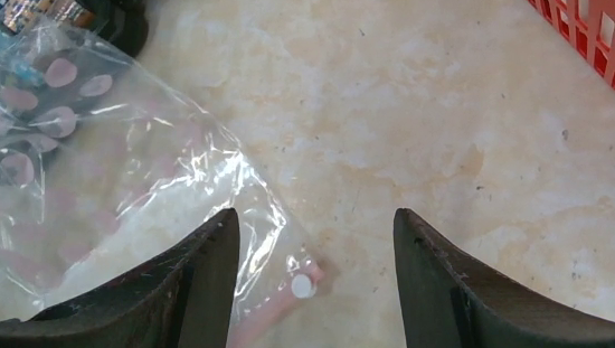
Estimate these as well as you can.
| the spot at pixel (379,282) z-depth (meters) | 0.325 |
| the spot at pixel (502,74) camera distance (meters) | 0.307 |
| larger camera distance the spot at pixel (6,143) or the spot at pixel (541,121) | spot at pixel (6,143) |
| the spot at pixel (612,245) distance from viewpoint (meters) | 0.268 |
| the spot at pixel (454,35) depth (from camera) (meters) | 0.324 |
